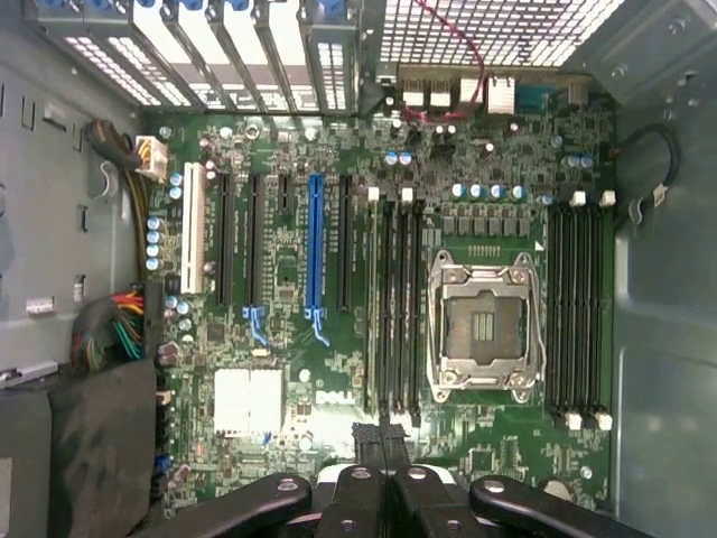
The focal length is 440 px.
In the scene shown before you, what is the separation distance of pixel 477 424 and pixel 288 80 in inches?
9.96

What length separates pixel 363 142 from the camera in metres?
0.306

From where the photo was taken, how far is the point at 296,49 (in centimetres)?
22.1

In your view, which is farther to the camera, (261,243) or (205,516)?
(261,243)

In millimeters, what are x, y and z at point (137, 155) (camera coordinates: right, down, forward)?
(-132, -71, 263)

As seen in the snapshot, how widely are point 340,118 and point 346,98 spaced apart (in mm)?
32

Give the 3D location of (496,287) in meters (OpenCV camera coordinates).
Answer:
(0.094, 0.009, 0.297)

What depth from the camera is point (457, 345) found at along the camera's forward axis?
0.988 ft

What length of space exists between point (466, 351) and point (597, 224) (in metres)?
0.126

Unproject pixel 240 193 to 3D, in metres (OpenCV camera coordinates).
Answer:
(-0.081, -0.056, 0.304)

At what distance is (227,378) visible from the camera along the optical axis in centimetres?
29.4

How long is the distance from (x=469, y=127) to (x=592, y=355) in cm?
17.9

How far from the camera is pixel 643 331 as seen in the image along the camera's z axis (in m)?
0.278

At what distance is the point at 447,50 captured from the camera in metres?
0.254

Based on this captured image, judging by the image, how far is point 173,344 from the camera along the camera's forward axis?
0.987ft

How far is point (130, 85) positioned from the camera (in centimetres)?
26.2

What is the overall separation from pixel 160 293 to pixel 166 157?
0.092 m

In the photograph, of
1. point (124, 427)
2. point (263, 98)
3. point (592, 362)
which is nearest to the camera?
point (124, 427)

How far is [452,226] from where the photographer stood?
0.989ft

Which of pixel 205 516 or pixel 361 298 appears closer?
pixel 205 516

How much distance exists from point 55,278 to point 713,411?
0.341m

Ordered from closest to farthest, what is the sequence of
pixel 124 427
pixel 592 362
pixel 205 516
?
1. pixel 205 516
2. pixel 124 427
3. pixel 592 362
